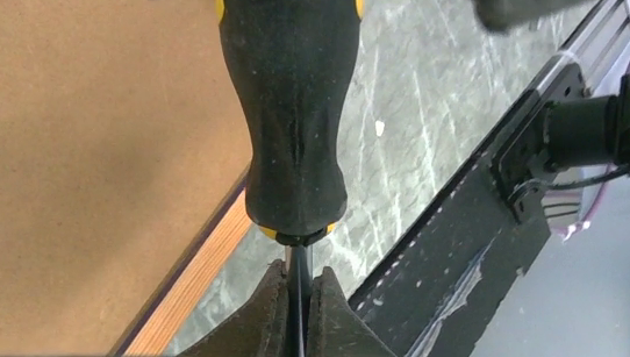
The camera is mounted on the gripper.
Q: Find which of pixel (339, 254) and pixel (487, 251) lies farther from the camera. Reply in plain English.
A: Of pixel (339, 254) and pixel (487, 251), the more remote from the camera is pixel (487, 251).
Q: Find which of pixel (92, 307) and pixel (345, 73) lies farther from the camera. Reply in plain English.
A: Of pixel (92, 307) and pixel (345, 73), the more remote from the camera is pixel (92, 307).
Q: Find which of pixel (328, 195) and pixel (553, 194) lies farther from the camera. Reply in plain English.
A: Of pixel (328, 195) and pixel (553, 194), the more remote from the camera is pixel (553, 194).
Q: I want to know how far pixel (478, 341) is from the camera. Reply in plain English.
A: In this image, the depth of pixel (478, 341) is roughly 40.0 centimeters.
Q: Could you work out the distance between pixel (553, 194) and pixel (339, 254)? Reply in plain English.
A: In the real scene, pixel (553, 194) and pixel (339, 254) are separated by 28.4 centimeters, point to point.
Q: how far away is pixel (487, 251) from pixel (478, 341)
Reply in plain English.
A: The real-world distance between pixel (478, 341) and pixel (487, 251) is approximately 7.4 centimeters.
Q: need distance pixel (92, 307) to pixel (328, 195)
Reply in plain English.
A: The Euclidean distance from pixel (92, 307) to pixel (328, 195) measures 16.8 centimeters.
